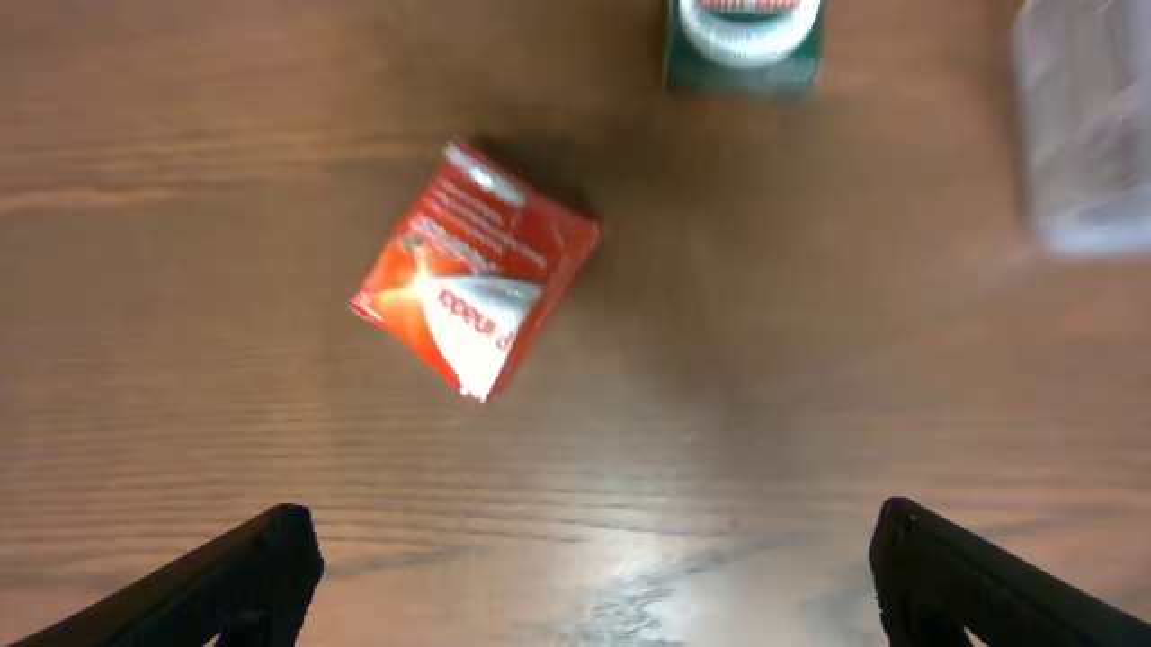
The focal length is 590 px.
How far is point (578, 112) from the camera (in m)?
0.266
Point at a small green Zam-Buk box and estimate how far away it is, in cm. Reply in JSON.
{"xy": [745, 44], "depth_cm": 23.0}
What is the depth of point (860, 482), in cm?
24.5
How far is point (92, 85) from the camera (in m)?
0.299
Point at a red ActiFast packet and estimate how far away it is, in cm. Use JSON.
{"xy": [490, 248], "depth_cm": 22.9}
